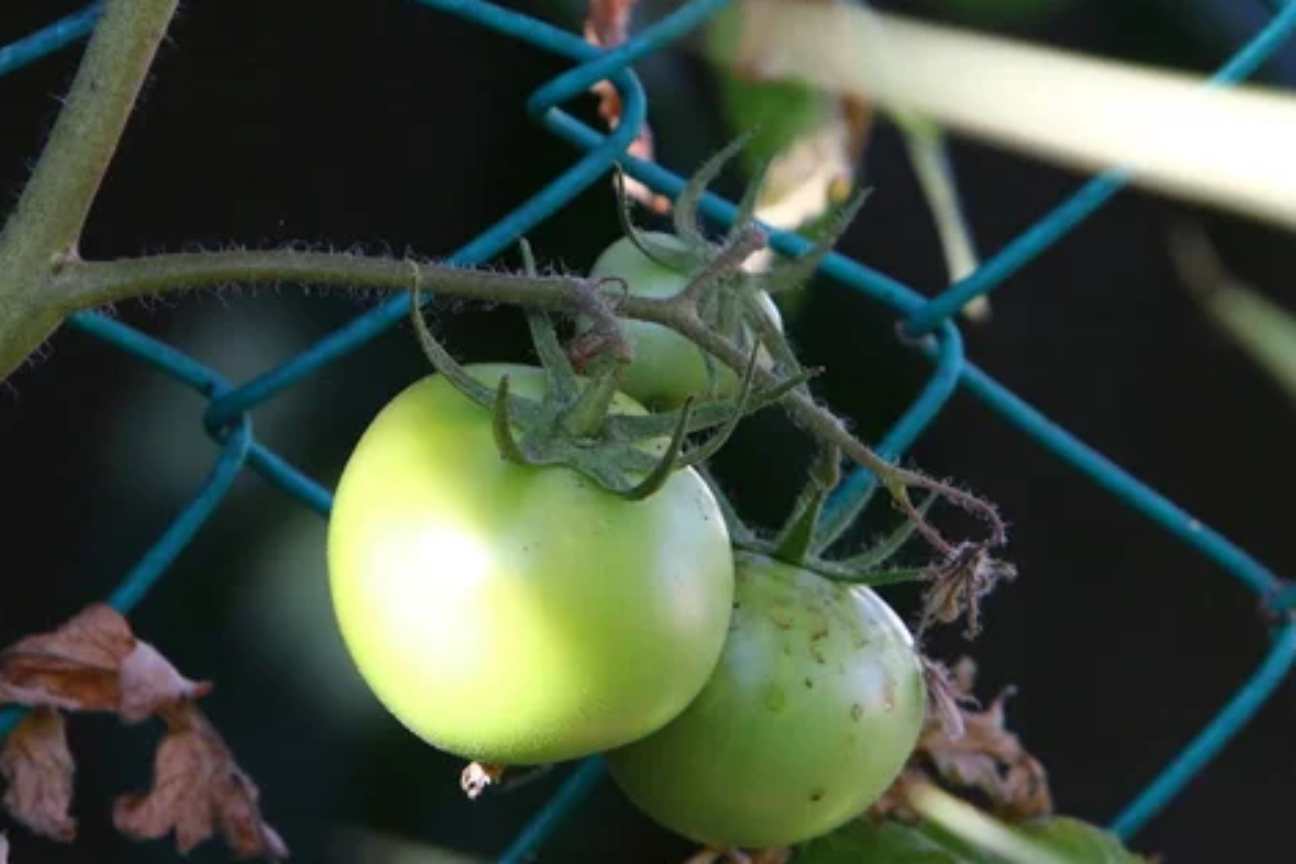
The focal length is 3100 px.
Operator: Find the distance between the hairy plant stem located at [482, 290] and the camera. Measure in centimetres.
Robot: 37.9
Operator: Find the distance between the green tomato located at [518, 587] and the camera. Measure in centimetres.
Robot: 36.3
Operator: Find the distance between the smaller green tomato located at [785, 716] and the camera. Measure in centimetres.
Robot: 40.9
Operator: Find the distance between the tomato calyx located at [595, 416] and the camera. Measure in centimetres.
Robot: 37.4
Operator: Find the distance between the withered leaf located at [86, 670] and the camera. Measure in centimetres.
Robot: 43.0
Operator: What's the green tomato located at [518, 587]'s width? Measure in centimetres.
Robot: 4.9
